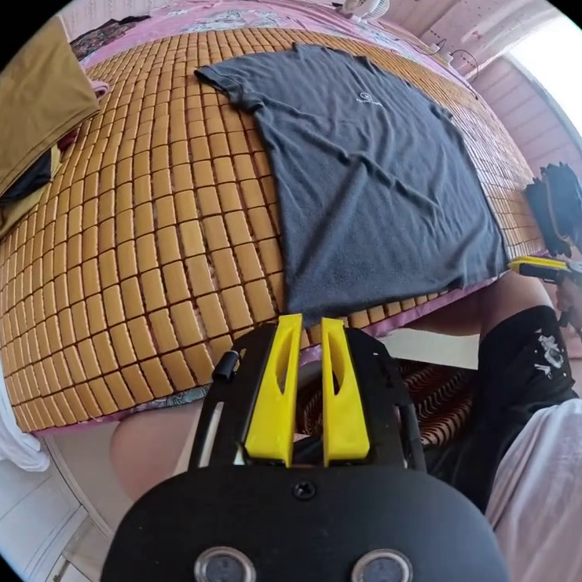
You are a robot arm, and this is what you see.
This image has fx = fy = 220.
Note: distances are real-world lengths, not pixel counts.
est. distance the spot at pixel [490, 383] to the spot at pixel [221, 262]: 42.1cm
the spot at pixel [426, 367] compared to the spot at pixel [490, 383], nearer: the spot at pixel [490, 383]
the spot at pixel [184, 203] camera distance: 21.5cm
